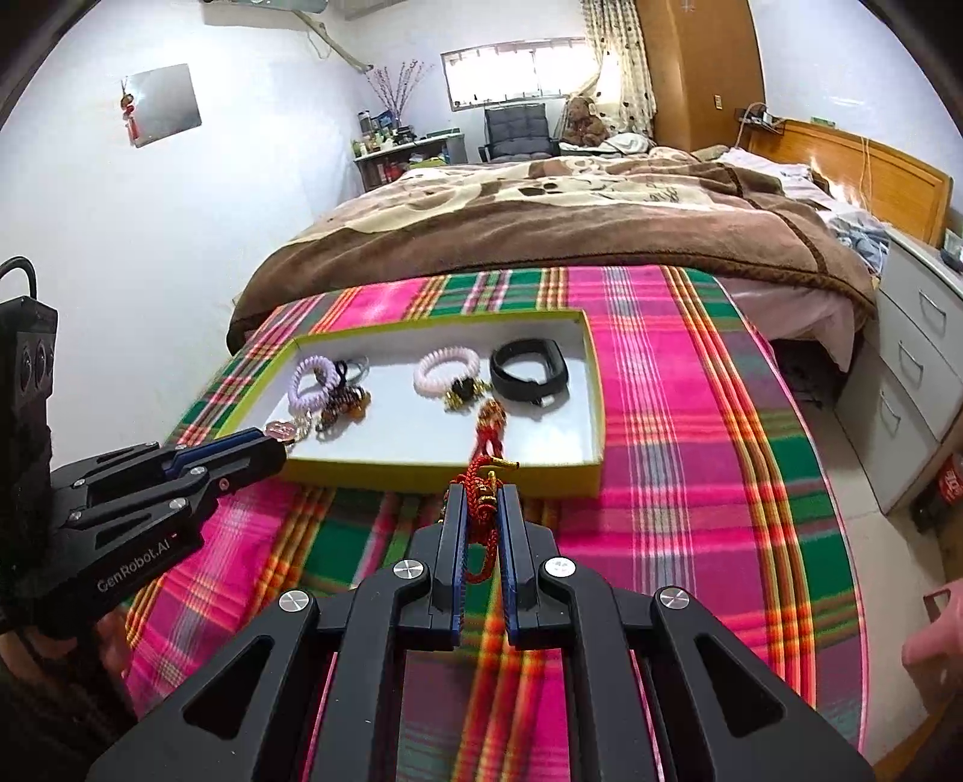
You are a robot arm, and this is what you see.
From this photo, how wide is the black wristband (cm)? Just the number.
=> 5.4
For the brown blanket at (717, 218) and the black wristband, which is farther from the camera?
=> brown blanket
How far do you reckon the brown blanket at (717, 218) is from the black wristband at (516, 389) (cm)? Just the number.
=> 77.8
